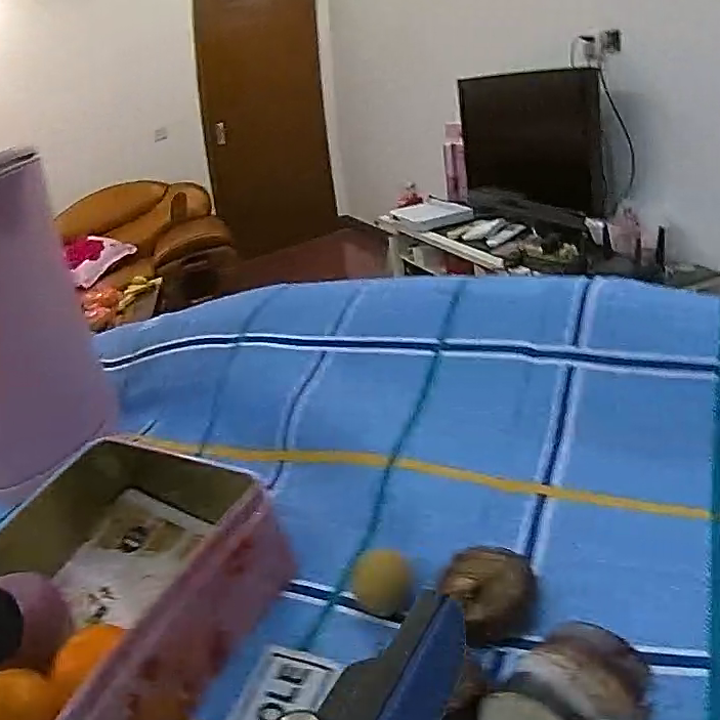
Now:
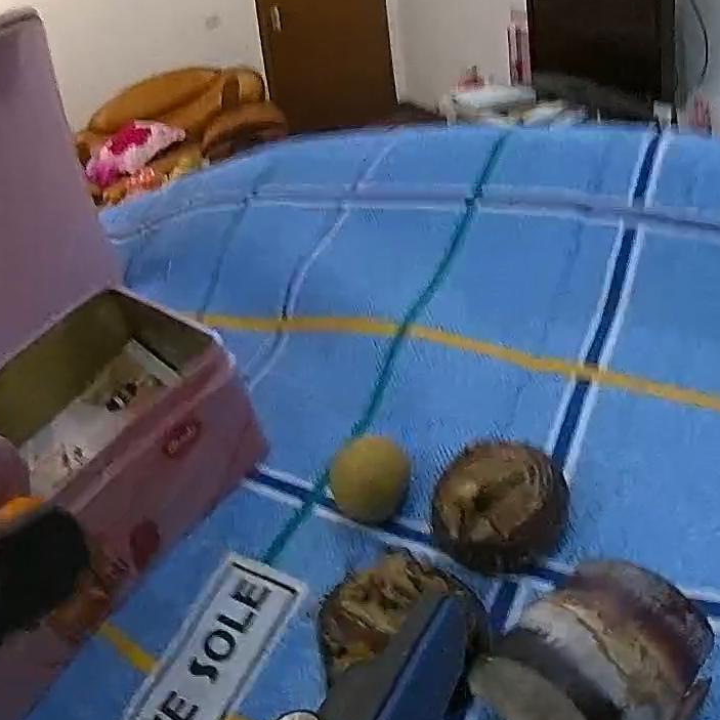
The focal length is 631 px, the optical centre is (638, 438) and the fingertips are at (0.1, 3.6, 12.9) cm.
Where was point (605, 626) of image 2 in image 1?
[575, 666]
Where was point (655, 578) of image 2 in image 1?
[607, 633]
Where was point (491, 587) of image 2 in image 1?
[485, 655]
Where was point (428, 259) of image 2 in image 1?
[406, 399]
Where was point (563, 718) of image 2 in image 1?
out of view
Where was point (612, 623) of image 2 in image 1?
[580, 663]
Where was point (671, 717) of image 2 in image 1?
out of view
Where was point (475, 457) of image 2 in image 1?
[465, 559]
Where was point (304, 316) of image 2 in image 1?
[304, 450]
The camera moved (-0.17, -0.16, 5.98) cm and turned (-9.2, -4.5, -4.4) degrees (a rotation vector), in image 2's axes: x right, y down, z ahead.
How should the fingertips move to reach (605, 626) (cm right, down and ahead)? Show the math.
In image 1: (575, 666)
Lens distortion: too large to triangulate
Estimated depth ≈ 12.0 cm
Right of the camera = (x - centre x) · depth / focal length = (605 - 638) · 12.0 / 631 = -0.6 cm
Down from the camera = (y - centre y) · depth / focal length = (626 - 438) · 12.0 / 631 = 3.6 cm
From the fingertips = (right, down, depth) - fingertips = (-0.6, 3.6, 12.0) - (0.1, 3.6, 12.9) = (-0.7, 0.0, -0.9) cm
Is that point where the fingertips would close? yes
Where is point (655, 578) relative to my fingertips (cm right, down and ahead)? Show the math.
In image 1: (607, 633)
Lens distortion: too large to triangulate
Estimated depth ≈ 13.0 cm
Right of the camera = (x - centre x) · depth / focal length = (655 - 638) · 13.0 / 631 = 0.4 cm
Down from the camera = (y - centre y) · depth / focal length = (578 - 438) · 13.0 / 631 = 2.9 cm
From the fingertips = (right, down, depth) - fingertips = (0.4, 2.9, 13.0) - (0.1, 3.6, 12.9) = (0.3, -0.7, 0.1) cm
Is that point where the fingertips would close? yes
